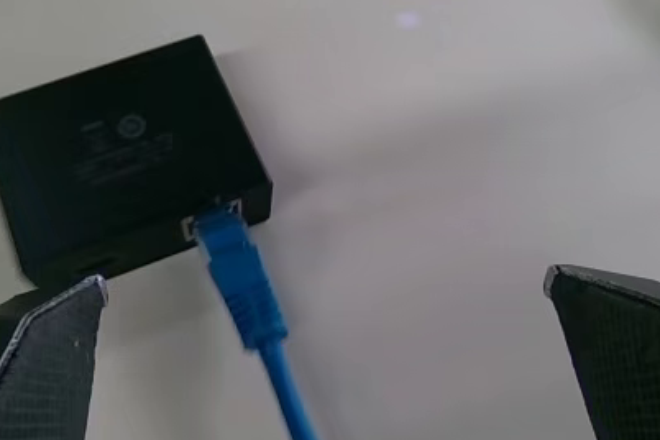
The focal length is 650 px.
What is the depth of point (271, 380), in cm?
12.9
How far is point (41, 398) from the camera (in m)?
0.075
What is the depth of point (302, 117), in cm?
16.7
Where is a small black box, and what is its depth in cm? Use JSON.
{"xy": [107, 153], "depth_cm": 14.3}
